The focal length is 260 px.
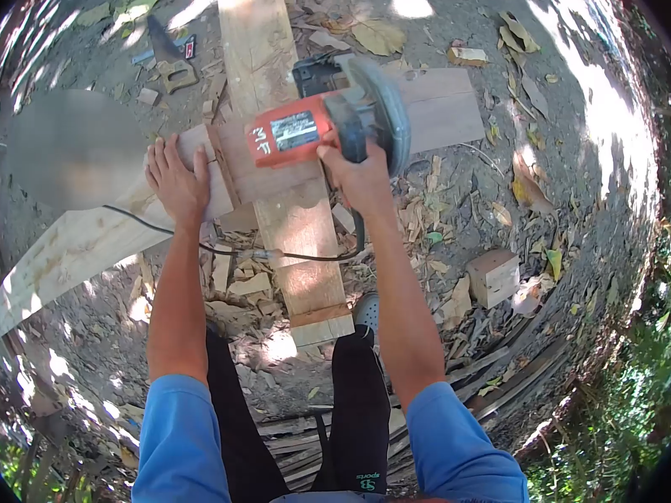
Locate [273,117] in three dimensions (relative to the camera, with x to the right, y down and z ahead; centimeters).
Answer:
(-8.8, -19.4, 32.7)

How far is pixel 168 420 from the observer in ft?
0.520

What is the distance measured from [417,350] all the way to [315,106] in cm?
35.7

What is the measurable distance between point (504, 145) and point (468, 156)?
0.223 metres

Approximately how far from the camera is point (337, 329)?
681 mm

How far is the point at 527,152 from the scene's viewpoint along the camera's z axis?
0.873m

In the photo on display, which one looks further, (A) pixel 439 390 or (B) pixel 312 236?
(B) pixel 312 236

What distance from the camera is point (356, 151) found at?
0.925 feet

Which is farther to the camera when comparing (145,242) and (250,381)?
(250,381)

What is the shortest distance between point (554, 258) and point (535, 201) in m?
0.366

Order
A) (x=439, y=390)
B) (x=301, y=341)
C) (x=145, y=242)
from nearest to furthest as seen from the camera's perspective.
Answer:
(x=439, y=390)
(x=145, y=242)
(x=301, y=341)

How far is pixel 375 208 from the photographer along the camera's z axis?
0.309 meters

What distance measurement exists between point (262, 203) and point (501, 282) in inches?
35.84

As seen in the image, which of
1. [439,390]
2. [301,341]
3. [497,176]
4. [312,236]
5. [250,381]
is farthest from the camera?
[250,381]

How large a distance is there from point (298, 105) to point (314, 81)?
0.095 m

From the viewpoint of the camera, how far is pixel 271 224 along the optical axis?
22.79 inches

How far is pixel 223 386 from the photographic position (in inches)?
26.77

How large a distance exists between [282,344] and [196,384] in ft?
2.666

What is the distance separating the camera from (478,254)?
0.970 meters

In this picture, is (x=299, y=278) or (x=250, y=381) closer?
(x=299, y=278)

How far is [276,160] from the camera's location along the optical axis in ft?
1.144

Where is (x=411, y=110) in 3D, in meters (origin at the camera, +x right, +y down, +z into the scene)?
(0.145, -0.262, 0.413)

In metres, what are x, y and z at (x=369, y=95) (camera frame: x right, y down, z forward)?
(0.050, -0.219, 0.312)
